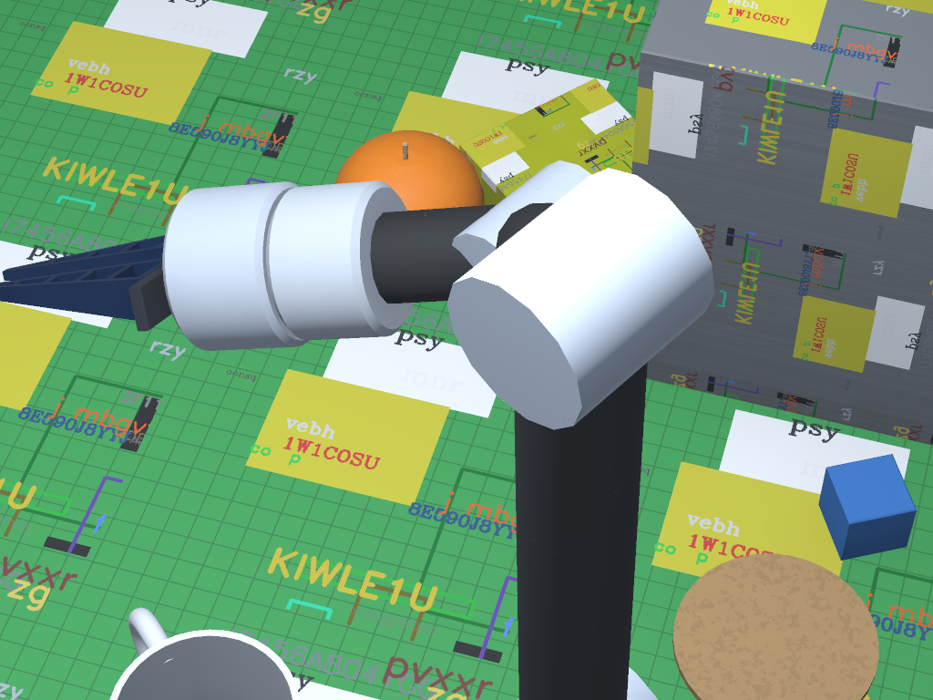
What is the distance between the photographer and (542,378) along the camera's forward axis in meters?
0.604

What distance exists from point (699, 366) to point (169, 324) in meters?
0.272

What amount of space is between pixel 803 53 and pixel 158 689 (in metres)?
0.384

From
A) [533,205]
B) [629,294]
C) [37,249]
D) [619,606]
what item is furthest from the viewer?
[37,249]

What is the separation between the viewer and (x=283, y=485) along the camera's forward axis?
1.049m

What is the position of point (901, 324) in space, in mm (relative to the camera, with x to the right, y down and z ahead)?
(201, -12, 996)

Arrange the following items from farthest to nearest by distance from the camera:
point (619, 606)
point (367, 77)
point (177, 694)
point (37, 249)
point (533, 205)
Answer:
point (367, 77), point (37, 249), point (177, 694), point (533, 205), point (619, 606)

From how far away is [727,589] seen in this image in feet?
3.298

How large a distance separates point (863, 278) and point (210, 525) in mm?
329

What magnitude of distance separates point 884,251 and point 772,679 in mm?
199

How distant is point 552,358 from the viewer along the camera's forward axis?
0.593 meters

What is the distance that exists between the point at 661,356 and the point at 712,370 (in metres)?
0.026

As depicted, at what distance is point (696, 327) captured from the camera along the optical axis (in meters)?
1.042

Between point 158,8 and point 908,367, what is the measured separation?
0.499 metres

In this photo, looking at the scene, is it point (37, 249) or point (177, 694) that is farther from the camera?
point (37, 249)

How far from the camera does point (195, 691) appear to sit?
939 millimetres

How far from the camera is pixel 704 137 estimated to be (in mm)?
940

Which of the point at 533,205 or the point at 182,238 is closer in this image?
the point at 533,205

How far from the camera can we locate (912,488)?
104.3 centimetres

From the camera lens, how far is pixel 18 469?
1056mm

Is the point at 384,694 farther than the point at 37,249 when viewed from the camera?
No

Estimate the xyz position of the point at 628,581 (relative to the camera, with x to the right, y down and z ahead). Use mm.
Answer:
(54, 77, 721)

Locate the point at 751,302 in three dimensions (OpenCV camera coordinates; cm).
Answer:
(13.4, -2.2, 101.5)
